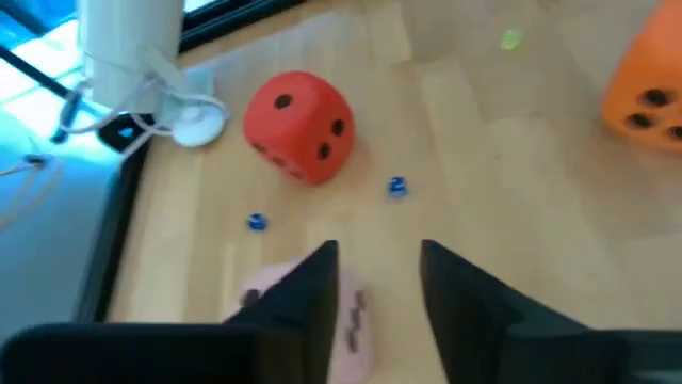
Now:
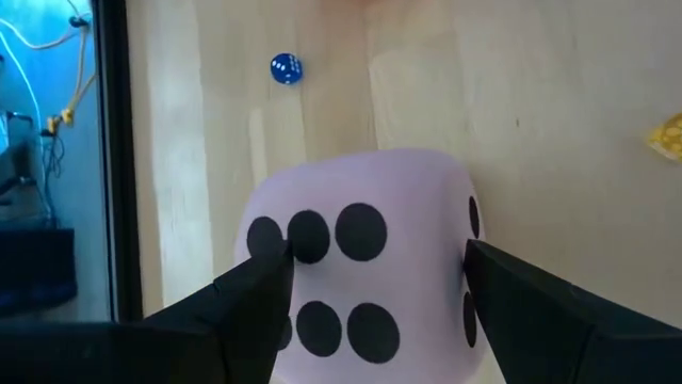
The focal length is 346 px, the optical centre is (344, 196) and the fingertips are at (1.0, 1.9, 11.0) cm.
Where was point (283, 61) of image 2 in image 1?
[256, 218]
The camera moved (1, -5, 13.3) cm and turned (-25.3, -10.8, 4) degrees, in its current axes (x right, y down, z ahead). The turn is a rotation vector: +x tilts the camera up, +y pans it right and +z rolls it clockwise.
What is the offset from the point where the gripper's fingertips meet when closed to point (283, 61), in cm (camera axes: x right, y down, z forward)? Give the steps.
In image 1: (256, 218)
Lens distortion: small
Without the rotation = (256, 218) rotated by (25.3, 10.8, -4) degrees = (317, 64)
Parallax in x = 317 - 283 = 34 px
Pixels from centre = 317 - 344 = -27 px
Depth = (focal length × move right - pixels from centre × move ahead) / parallax = (346 × 1 - (-27) × 13.3) / 34 = (346 - (-359.1)) / 34 = 705.1 / 34 = 20.7 cm
Right of the camera = (x - centre x) × depth / focal length = (283 - 344) × 20.7 / 346 = -3.6 cm
Down from the camera = (y - centre y) × depth / focal length = (61 - 196) × 20.7 / 346 = -8.1 cm
From the fingertips = (right, down, depth) - fingertips = (-3.6, -8.1, 20.7) - (1.0, 1.9, 11.0) = (-4.6, -10.0, 9.7) cm
Would the fingertips close on that exact spot? no
